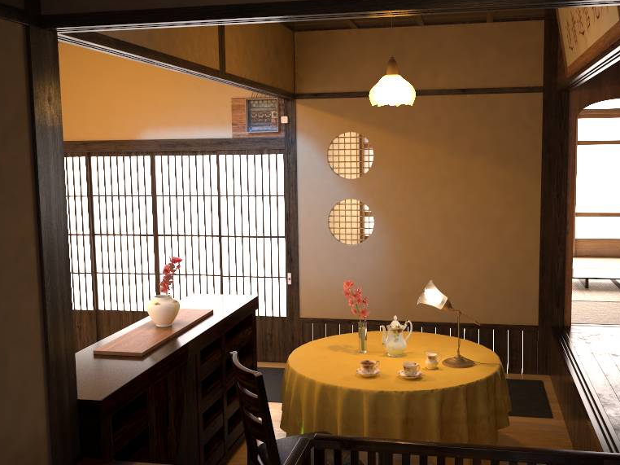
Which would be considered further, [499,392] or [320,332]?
[320,332]

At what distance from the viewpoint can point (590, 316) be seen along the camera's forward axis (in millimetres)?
6534

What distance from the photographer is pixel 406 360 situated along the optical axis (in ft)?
14.4

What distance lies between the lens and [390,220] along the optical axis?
21.1ft

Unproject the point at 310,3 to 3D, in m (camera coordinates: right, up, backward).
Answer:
(0.00, 0.79, -2.49)

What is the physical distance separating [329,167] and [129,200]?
3.72 m

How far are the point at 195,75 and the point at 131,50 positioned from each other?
39.0 inches

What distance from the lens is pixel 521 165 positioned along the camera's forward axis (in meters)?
6.12

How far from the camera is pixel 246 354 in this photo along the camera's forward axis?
4970 mm

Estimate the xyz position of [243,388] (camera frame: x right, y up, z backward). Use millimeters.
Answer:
(-324, -762, -3544)

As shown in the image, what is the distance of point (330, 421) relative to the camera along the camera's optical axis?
13.1 ft

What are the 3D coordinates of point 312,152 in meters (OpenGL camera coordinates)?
(0.02, 0.72, -6.52)

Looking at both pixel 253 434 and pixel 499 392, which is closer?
pixel 253 434

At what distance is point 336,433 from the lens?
3982 mm

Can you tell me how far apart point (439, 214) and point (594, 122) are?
29.3 feet

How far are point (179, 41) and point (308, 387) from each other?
2057 millimetres

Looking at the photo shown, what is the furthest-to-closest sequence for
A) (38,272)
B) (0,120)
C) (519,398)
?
(519,398), (38,272), (0,120)

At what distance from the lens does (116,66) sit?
685 cm

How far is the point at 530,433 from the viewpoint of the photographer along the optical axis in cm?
498

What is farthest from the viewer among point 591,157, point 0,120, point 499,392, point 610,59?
point 591,157

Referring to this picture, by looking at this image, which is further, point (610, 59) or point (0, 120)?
point (610, 59)

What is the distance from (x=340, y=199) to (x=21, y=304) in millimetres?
4117

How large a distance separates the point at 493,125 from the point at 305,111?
166 centimetres
